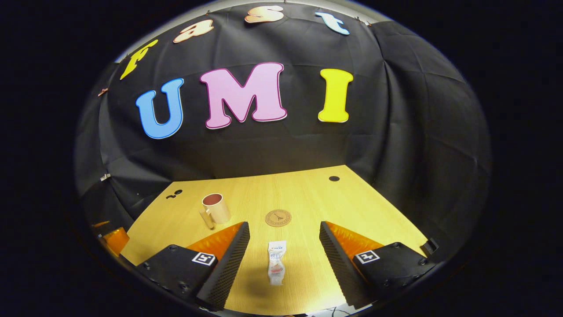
Q1. Next, the distance between the spot at column 309, row 96 and the spot at column 256, row 87. [inches]
A1. Roughly 9.5 inches in a straight line.

Q2. Hey, which is nearer the camera, the spot at column 245, row 215 or the spot at column 309, row 96?
A2. That would be the spot at column 245, row 215.

Q3. I want to know how far the spot at column 245, row 215 is from the spot at column 226, row 181. [inches]
A3. Around 12.7 inches, point to point.

Q4. Can you see whether the spot at column 226, row 181 or the spot at column 297, row 229 is farther from the camera?
A4. It would be the spot at column 226, row 181.

Q5. I need the actual distance from the spot at column 394, row 173 to the spot at column 356, row 88, not the on-screen one. [inches]
A5. My estimate is 22.0 inches.

Q6. How far back from the lens is the spot at column 356, row 88 (inches)?
A6. 22.3 inches, roughly.

Q7. Give the depth of the spot at column 256, row 87 relative to the camera. [inches]
A7. The camera is 20.2 inches from the spot at column 256, row 87.

